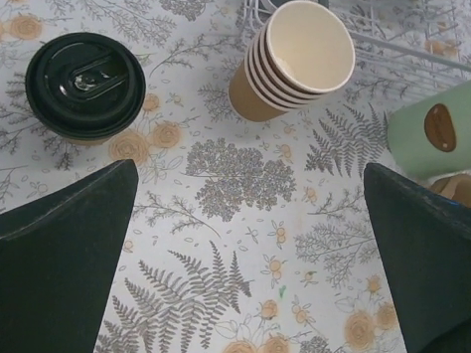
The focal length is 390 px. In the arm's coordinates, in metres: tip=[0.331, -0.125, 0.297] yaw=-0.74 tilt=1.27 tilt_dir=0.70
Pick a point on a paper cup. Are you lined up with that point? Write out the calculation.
Paper cup: pixel (310, 43)
Spot straight below the gripper: (139, 231)
Gap right in the picture ≈ 0.107 m
Gap up in the picture ≈ 0.153 m
Picture right, in the arm's axes = (cos(yaw), sin(yaw)) = (cos(-0.74), sin(-0.74)) = (0.738, -0.674)
Picture up, in the arm's axes = (-sin(yaw), cos(yaw)) = (0.674, 0.738)
Move = gap right × picture right + gap up × picture up = 0.107 × (0.738, -0.674) + 0.153 × (0.674, 0.738) = (0.182, 0.041) m
New position = tip + move = (0.331, -0.125) + (0.182, 0.041) = (0.513, -0.084) m
Length of the move = √(0.182² + 0.041²) = 0.187 m
Lined up (within 0.02 m)? 0.187 ≥ 0.02, so no
